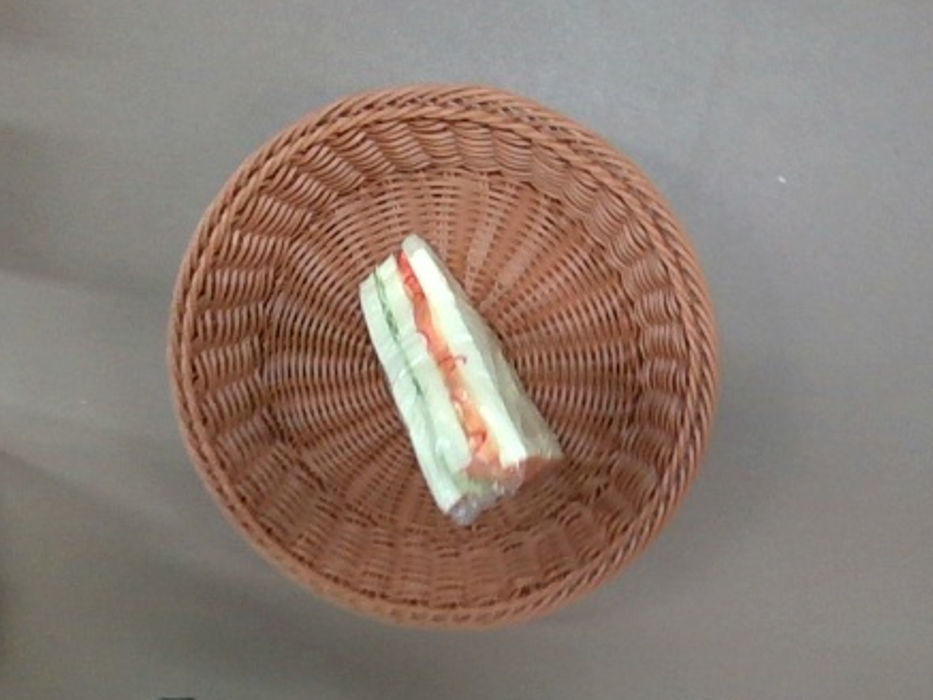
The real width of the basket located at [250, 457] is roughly 28.7 centimetres.
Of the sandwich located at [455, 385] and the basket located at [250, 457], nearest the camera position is the sandwich.
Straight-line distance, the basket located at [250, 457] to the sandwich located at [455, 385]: 15.8 centimetres.
